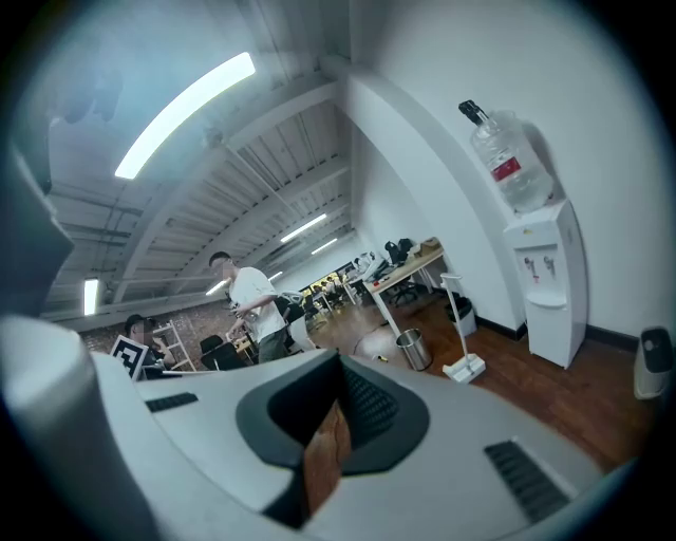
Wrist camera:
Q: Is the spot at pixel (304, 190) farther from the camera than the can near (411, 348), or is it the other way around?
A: The spot at pixel (304, 190).
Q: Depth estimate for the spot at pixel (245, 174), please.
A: ~2.00 meters.
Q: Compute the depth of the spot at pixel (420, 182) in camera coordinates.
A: ~1.06 meters.
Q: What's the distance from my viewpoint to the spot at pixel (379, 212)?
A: ~2.95 meters.
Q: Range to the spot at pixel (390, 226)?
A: ~2.86 meters.
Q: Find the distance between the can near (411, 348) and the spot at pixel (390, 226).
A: ~2.28 meters.
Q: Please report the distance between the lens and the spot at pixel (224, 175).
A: ~1.78 meters.
